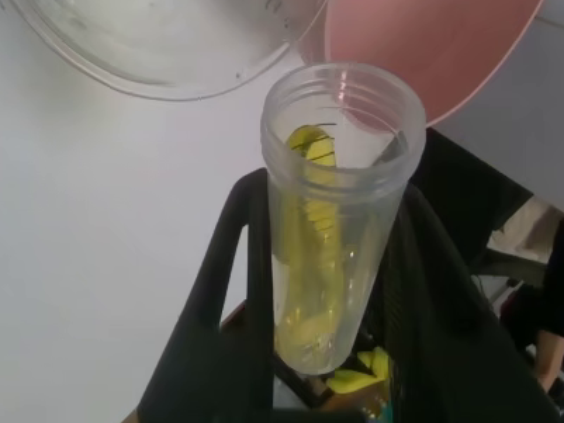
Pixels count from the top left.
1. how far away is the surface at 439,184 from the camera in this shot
About 87.5 centimeters from the camera.
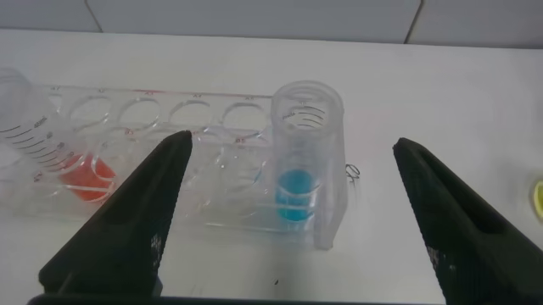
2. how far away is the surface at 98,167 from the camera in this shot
About 18.0 centimeters from the camera.
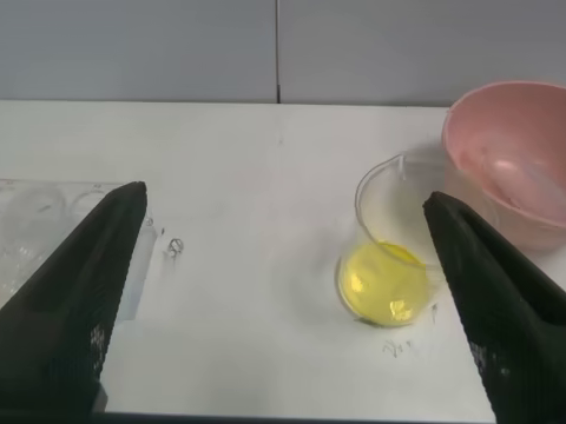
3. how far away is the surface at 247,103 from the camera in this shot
About 44.4 centimeters from the camera.
